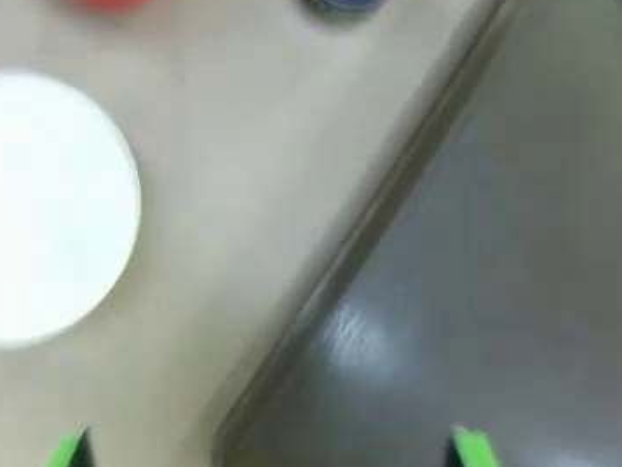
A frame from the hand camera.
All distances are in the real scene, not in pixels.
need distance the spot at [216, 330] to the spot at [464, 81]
Around 18.0 centimetres.
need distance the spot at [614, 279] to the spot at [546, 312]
Around 5.0 centimetres.
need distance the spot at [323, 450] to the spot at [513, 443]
Around 10.9 centimetres.
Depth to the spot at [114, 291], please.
Around 29.6 centimetres.
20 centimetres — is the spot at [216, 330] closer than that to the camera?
No.
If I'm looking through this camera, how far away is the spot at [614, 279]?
Around 33.9 centimetres.
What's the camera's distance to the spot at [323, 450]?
Around 31.1 centimetres.
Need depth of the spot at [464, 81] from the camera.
Around 31.9 centimetres.
